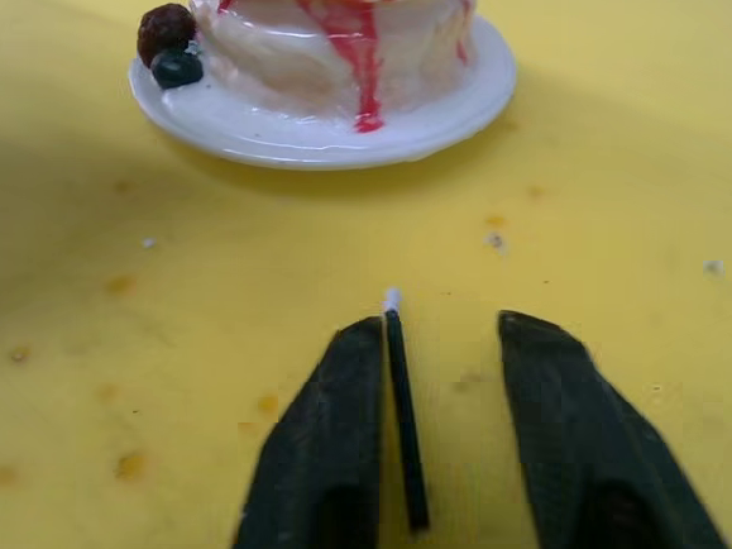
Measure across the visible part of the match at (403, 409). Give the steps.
True size ≈ 4.9 cm
Edges: (388, 291), (420, 532)
Size in the image = √((420 − 388)² + (532 − 291)²) = 243 px
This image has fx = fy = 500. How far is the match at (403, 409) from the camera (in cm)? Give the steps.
Distance = focal length × true size ÷ size in the image = 500 × 4.9 ÷ 243 = 10.1 cm
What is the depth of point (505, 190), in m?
0.14
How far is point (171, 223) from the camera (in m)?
0.12
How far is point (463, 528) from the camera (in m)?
0.08
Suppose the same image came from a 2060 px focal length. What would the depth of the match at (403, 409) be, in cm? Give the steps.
Distance = focal length × true size ÷ size in the image = 2060 × 4.9 ÷ 243 = 41.5 cm
